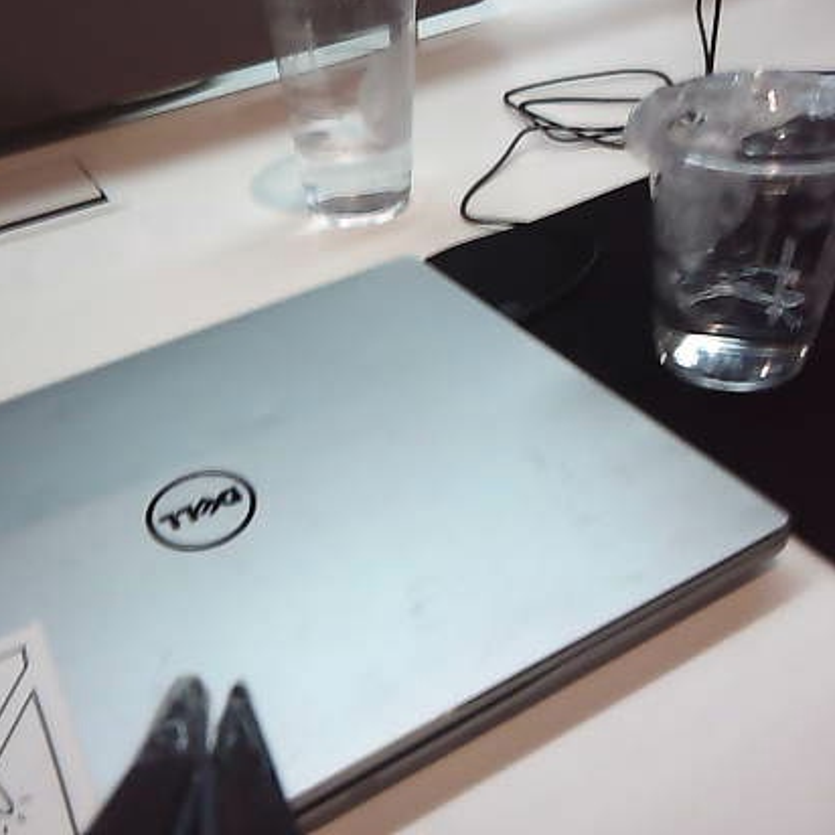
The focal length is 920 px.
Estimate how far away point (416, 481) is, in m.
0.33
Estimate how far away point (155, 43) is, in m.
0.71
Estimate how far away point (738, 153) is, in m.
0.32
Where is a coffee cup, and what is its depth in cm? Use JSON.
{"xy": [763, 228], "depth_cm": 32.7}
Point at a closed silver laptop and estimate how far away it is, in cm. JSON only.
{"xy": [307, 471], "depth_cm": 34.3}
